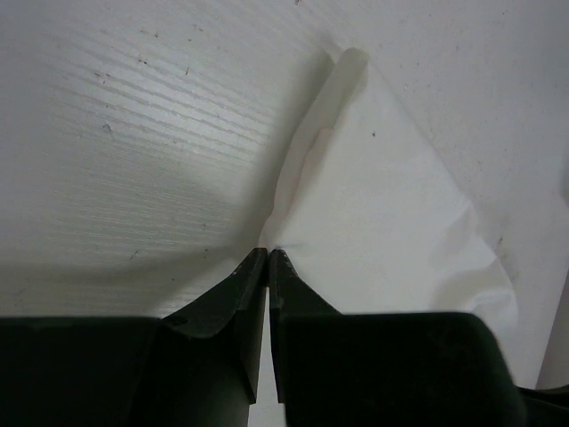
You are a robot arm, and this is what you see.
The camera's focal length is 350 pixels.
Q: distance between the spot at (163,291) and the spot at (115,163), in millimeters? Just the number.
53
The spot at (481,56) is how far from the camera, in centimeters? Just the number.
26.5
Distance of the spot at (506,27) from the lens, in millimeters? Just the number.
281
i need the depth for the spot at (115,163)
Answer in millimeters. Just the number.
118
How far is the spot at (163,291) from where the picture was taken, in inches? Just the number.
5.4
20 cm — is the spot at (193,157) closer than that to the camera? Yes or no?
Yes
